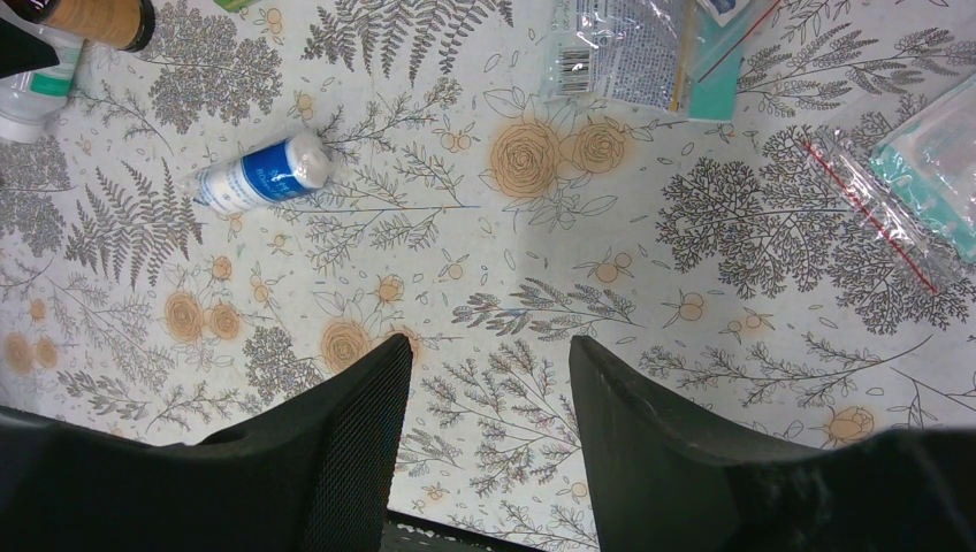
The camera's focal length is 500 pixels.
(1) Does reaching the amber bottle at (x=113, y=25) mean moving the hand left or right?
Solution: Left.
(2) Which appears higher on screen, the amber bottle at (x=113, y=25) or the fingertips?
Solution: The amber bottle at (x=113, y=25).
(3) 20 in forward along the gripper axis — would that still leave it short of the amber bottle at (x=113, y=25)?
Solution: No.
